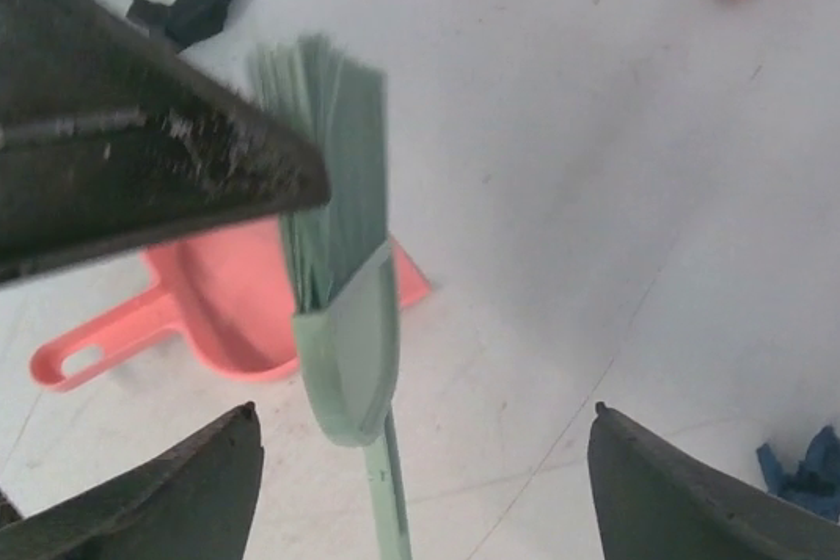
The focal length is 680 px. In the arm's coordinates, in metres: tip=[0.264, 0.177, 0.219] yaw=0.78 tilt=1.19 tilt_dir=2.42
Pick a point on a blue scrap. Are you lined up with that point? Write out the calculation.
Blue scrap: pixel (820, 485)
Spot straight below the gripper: (494, 492)
Gap right in the picture ~ 0.148 m
Gap up in the picture ~ -0.001 m
Picture right, in the arm's axes = (cos(yaw), sin(yaw)) = (cos(0.78), sin(0.78)) = (0.711, 0.703)
Picture up, in the arm's axes = (-sin(yaw), cos(yaw)) = (-0.703, 0.711)
Move = gap right * picture right + gap up * picture up = 0.148 * (0.711, 0.703) + (-0.001) * (-0.703, 0.711) = (0.106, 0.103) m
New position = tip + move = (0.264, 0.177) + (0.106, 0.103) = (0.370, 0.280) m
Distance to move = sqrt(0.106**2 + 0.103**2) = 0.148 m
Lined up (within 0.02 m)? 0.148 >= 0.02, so no
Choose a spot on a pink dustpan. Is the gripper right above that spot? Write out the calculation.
Pink dustpan: pixel (215, 300)
Spot straight below the gripper: (494, 492)
Gap right in the picture ~ -0.160 m
Gap up in the picture ~ 0.112 m
Picture right, in the arm's axes = (cos(yaw), sin(yaw)) = (cos(0.78), sin(0.78)) = (0.711, 0.703)
Picture up, in the arm's axes = (-sin(yaw), cos(yaw)) = (-0.703, 0.711)
Move = gap right * picture right + gap up * picture up = -0.160 * (0.711, 0.703) + 0.112 * (-0.703, 0.711) = (-0.192, -0.033) m
New position = tip + move = (0.264, 0.177) + (-0.192, -0.033) = (0.072, 0.144) m
Distance to move = sqrt((-0.192)**2 + (-0.033)**2) = 0.195 m
Lined up (within 0.02 m)? 0.195 >= 0.02, so no
